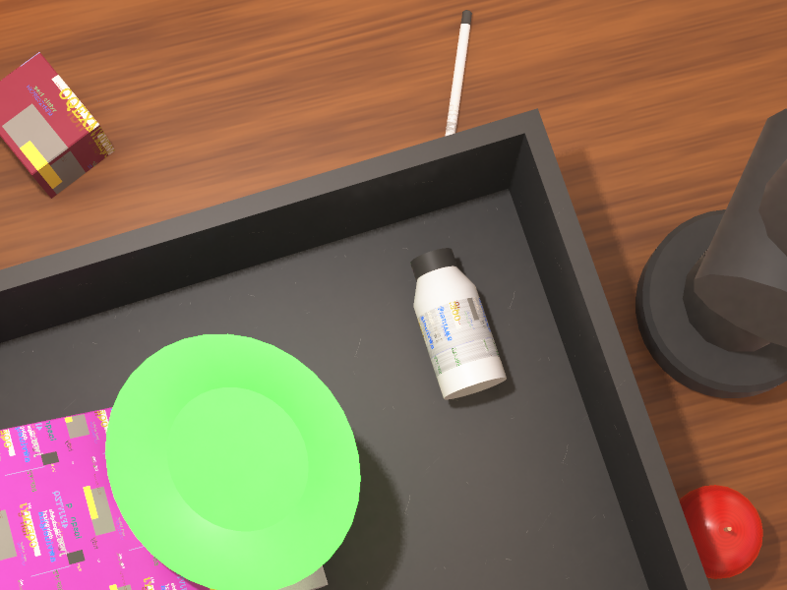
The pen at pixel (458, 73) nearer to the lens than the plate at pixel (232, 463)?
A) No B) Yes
A
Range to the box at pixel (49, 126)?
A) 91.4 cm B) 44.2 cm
A
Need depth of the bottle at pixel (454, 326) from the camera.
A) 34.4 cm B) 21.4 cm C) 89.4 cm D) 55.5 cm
C
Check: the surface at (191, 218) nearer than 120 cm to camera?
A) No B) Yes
B
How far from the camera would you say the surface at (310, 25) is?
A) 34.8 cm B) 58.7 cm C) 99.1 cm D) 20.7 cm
C
